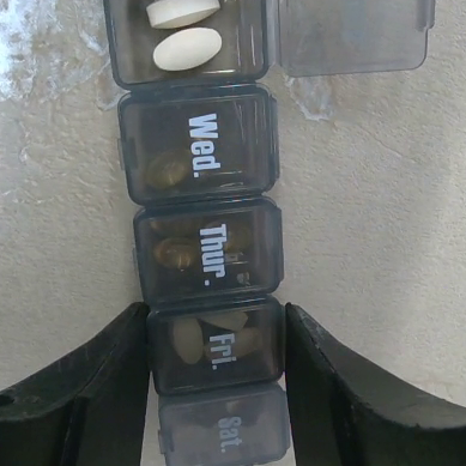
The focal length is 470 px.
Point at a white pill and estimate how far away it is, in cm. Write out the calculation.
Location: (191, 47)
Edge pixels: (153, 60), (220, 38)
Span in the image = √((220 - 153)² + (60 - 38)²) = 71 px
Physical span ≈ 1.7 cm
Distance from the camera = focal length × physical span / span in the image = 470 × 1.7 / 71 = 11.3 cm
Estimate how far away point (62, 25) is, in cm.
12.5
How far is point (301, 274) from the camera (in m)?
0.158
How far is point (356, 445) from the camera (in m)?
0.071
